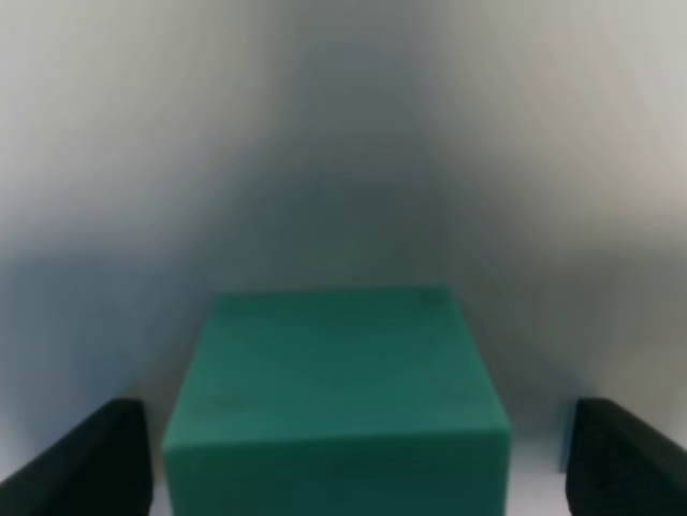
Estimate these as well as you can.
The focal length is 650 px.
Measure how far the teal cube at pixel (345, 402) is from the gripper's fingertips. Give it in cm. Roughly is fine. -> 4 cm.
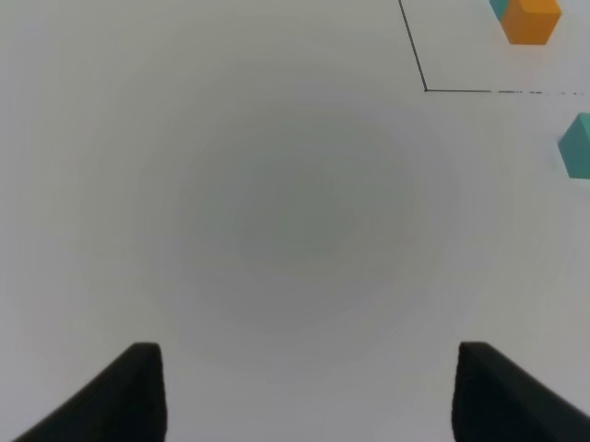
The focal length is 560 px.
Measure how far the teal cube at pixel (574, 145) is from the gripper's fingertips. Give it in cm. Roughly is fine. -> 36 cm.
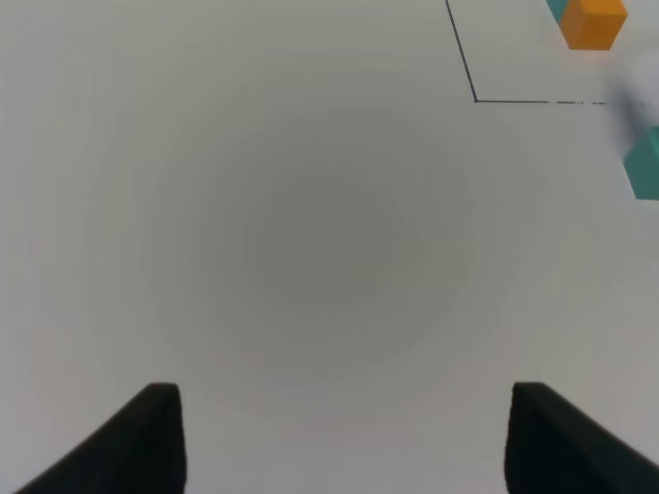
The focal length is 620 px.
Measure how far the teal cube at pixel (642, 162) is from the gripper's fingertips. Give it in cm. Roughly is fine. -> 36 cm.
